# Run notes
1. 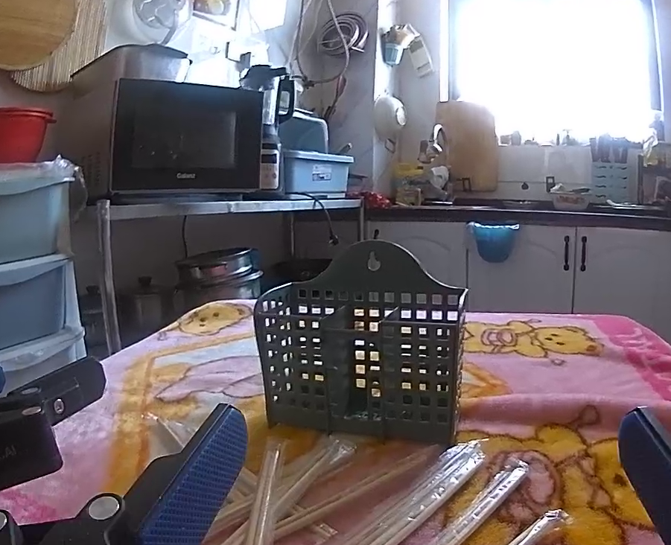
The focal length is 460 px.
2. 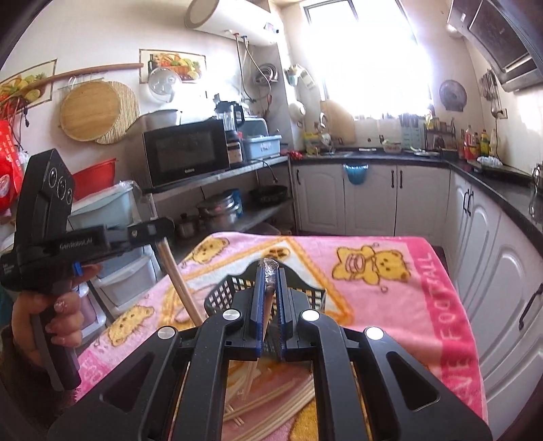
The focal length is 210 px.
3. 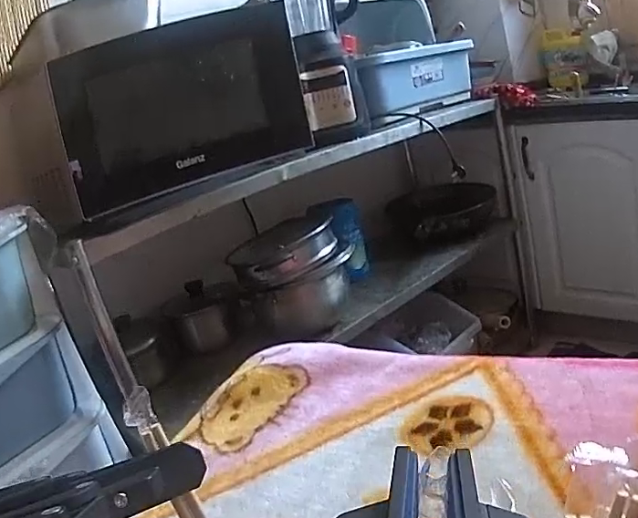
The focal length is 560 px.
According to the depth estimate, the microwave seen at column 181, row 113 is 83.8 centimetres from the camera.
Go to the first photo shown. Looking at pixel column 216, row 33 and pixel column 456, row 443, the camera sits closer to pixel column 456, row 443.
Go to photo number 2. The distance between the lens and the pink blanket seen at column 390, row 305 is 35.5 centimetres.
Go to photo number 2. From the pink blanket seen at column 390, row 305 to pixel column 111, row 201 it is 94.4 centimetres.
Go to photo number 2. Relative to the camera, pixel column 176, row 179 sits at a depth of 85.8 centimetres.
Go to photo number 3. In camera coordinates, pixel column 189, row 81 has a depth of 83.2 centimetres.
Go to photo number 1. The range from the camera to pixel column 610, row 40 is 181.5 centimetres.
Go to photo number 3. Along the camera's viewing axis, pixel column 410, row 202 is 161.6 centimetres out.
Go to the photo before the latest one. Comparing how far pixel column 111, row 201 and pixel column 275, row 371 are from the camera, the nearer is pixel column 275, row 371.
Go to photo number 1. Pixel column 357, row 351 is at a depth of 38.0 centimetres.
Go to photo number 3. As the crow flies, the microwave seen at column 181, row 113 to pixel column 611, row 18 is 144.3 centimetres.
